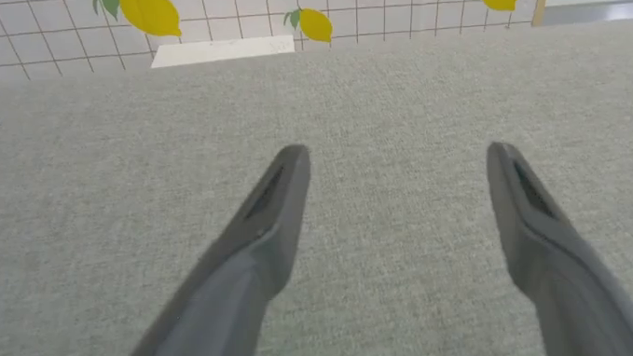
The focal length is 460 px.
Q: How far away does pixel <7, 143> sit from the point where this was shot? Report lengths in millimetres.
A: 224 millimetres
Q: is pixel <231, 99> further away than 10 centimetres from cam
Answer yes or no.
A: yes
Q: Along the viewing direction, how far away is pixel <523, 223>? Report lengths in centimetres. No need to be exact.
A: 9 centimetres
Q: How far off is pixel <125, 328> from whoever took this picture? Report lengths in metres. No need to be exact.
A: 0.14 metres
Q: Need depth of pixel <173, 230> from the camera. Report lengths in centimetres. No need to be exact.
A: 17 centimetres
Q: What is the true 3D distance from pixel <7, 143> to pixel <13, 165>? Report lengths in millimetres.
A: 22 millimetres
